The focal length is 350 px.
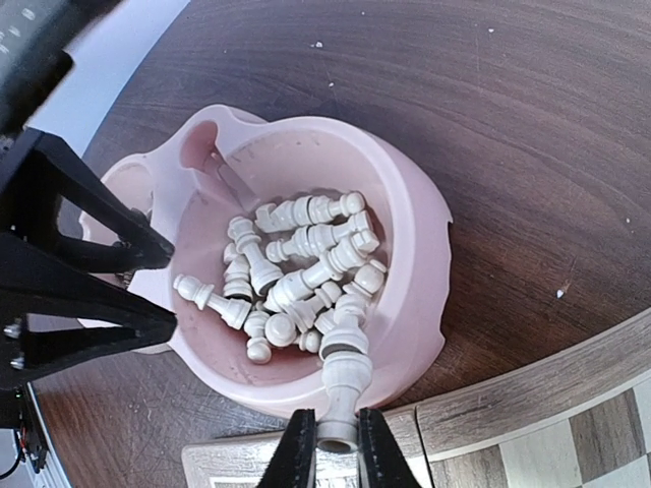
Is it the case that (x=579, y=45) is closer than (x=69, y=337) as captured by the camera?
No

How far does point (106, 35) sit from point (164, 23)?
99mm

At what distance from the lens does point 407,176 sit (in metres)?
0.14

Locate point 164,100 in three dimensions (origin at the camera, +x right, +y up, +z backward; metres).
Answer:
(-0.192, 0.163, -0.346)

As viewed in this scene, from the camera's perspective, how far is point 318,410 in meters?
0.13

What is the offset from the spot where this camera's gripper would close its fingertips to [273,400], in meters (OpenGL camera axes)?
(-0.024, -0.008, -0.034)

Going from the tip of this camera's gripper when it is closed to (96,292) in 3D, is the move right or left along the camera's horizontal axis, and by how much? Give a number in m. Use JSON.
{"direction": "left", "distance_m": 0.077}

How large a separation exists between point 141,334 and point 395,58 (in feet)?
0.74

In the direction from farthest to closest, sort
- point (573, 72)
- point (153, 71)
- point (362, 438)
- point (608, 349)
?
1. point (153, 71)
2. point (573, 72)
3. point (608, 349)
4. point (362, 438)

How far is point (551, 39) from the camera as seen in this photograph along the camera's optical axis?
17.0 centimetres

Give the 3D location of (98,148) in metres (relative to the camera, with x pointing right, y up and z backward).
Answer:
(-0.329, 0.131, -0.401)

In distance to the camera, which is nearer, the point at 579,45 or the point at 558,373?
the point at 558,373

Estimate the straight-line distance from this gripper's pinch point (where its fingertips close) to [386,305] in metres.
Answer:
0.05

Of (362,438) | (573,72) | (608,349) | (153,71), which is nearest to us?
(362,438)

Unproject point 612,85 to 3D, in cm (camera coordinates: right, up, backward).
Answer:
(17.0, 9.3, -14.4)

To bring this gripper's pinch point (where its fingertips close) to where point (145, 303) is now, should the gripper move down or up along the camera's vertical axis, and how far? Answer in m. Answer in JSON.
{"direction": "up", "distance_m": 0.032}

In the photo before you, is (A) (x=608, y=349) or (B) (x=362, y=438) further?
(A) (x=608, y=349)

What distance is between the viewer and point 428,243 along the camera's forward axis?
5.12 inches

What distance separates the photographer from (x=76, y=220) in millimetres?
365

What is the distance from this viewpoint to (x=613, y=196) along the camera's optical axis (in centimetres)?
13.3

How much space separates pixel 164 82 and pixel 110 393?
354mm

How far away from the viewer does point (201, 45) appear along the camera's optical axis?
35.4 cm

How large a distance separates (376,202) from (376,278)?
0.114 ft

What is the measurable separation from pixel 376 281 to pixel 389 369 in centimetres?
4.4

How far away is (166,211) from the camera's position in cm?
19.0

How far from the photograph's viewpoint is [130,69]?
438 millimetres

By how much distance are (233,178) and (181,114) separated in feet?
0.58
